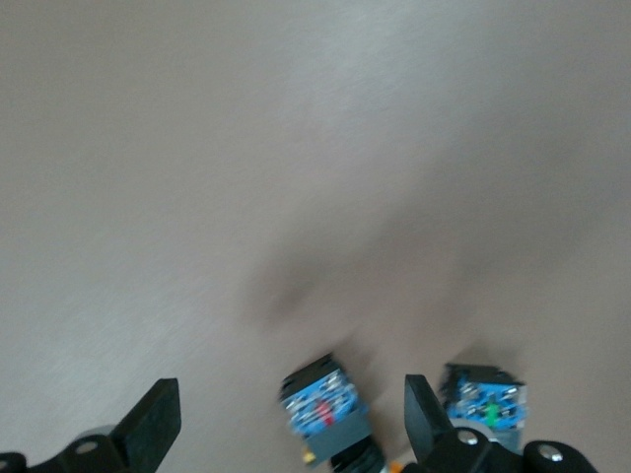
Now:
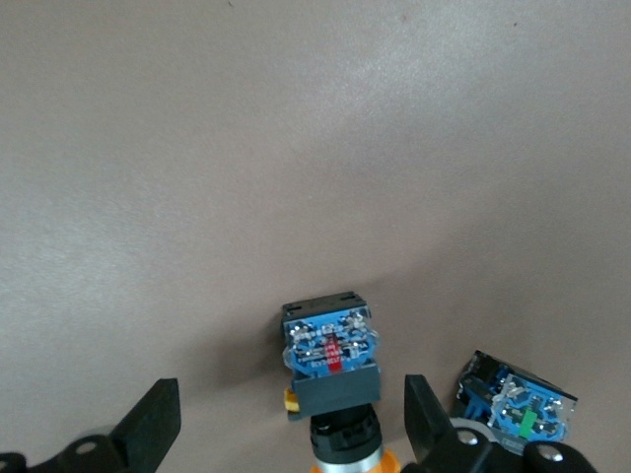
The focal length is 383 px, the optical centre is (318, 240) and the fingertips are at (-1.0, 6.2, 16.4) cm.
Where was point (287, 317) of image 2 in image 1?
[285, 394]
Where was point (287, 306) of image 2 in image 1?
[285, 382]
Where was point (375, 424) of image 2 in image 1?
[376, 450]
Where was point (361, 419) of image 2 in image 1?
[362, 451]
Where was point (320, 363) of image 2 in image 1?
[317, 422]
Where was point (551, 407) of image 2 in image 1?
[508, 396]
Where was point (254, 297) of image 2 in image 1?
[258, 383]
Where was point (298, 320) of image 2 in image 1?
[291, 396]
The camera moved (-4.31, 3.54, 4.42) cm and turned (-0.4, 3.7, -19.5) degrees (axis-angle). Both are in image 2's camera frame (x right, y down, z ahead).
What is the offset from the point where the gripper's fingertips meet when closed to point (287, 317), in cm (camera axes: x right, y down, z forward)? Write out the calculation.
Same point in image 1: (285, 394)
Lens distortion: small
Corrected for the turn = (285, 394) rotated by (0.4, -3.7, 19.5) degrees = (211, 369)
Shift in x = 211 - 287 = -76 px
Pixels from centre = 211 - 318 = -107 px
Depth = (focal length * move right - pixels from centre * move ahead) / shift = (383 * (-4.31) - (-107) * 4.42) / (-76) = (-1650.73 - (-472.94)) / (-76) = -1177.79 / (-76) = 15.5 cm
Right of the camera = (x - centre x) * depth / focal length = (287 - 318) * 15.5 / 383 = -1.3 cm
Down from the camera = (y - centre y) * depth / focal length = (317 - 240) * 15.5 / 383 = 3.1 cm
From the fingertips = (right, down, depth) - fingertips = (-1.3, 3.1, 15.5) - (-1.0, 6.2, 16.4) = (-0.3, -3.1, -0.9) cm
If I closed now, would that point be between the fingertips? no
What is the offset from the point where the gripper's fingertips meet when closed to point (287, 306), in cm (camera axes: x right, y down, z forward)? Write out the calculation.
Same point in image 1: (285, 382)
Lens distortion: small
Corrected for the turn = (285, 382) rotated by (0.4, -3.7, 19.5) degrees = (215, 357)
Shift in x = 215 - 287 = -72 px
Pixels from centre = 215 - 318 = -103 px
Depth = (focal length * move right - pixels from centre * move ahead) / shift = (383 * (-4.31) - (-103) * 4.42) / (-72) = (-1650.73 - (-455.26)) / (-72) = -1195.47 / (-72) = 16.6 cm
Right of the camera = (x - centre x) * depth / focal length = (287 - 318) * 16.6 / 383 = -1.3 cm
Down from the camera = (y - centre y) * depth / focal length = (306 - 240) * 16.6 / 383 = 2.9 cm
From the fingertips = (right, down, depth) - fingertips = (-1.3, 2.9, 16.6) - (-1.0, 6.2, 16.4) = (-0.3, -3.3, 0.2) cm
If I closed now, would that point be between the fingertips? no
